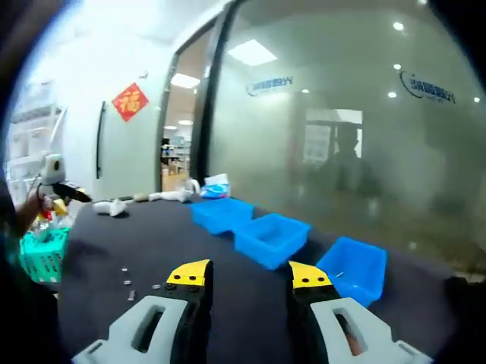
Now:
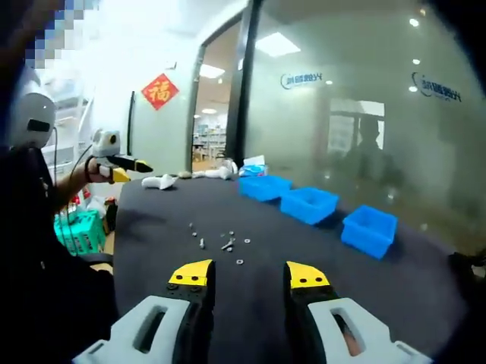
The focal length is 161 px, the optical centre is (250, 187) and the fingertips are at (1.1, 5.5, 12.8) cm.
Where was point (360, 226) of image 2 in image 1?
[340, 269]
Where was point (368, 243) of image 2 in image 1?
[354, 293]
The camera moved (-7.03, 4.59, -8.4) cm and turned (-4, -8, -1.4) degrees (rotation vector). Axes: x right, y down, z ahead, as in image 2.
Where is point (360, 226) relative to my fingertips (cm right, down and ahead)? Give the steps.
Match in image 1: (340, 269)
Lens distortion: too large to triangulate
Depth by eye ≈ 26.0 cm
Right of the camera ≈ 21.9 cm
Down from the camera ≈ 7.8 cm
Offset = (right, down, depth) − fingertips = (21.9, 7.8, 26.0) − (1.1, 5.5, 12.8) = (20.8, 2.3, 13.2) cm
If I closed now, would that point be between the fingertips? no
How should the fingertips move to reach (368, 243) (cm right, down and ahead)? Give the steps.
Match in image 1: (354, 293)
Lens distortion: too large to triangulate
Depth by eye ≈ 24.1 cm
Right of the camera ≈ 23.3 cm
Down from the camera ≈ 11.0 cm
Offset = (right, down, depth) − fingertips = (23.3, 11.0, 24.1) − (1.1, 5.5, 12.8) = (22.2, 5.5, 11.3) cm
If I closed now, would that point be between the fingertips? no
